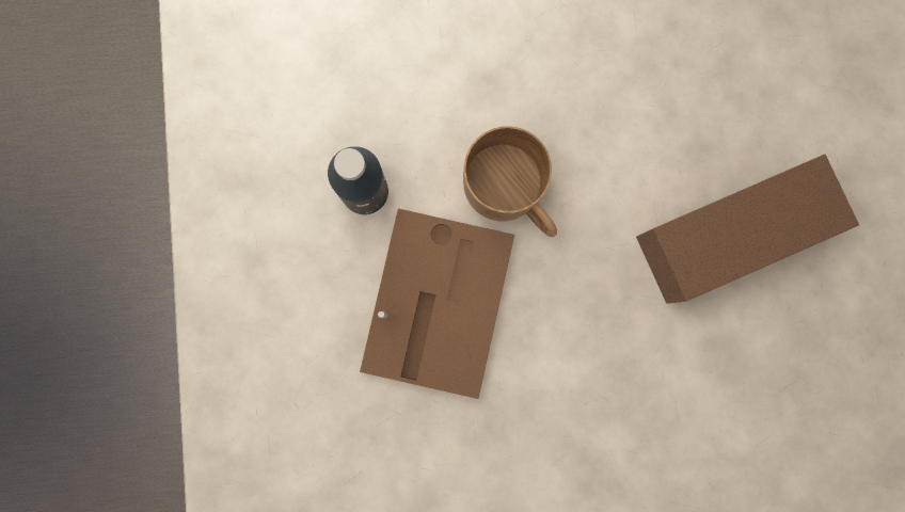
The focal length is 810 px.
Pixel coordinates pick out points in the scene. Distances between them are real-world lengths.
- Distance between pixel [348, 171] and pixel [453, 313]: 225 mm
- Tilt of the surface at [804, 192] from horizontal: 0°
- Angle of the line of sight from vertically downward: 5°
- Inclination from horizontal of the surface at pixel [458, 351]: 0°
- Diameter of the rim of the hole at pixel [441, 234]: 25 mm
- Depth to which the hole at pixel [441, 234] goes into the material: 7 mm
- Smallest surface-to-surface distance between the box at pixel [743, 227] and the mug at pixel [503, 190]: 101 mm
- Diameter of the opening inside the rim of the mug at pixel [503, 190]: 92 mm
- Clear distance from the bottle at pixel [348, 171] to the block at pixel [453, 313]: 19 mm
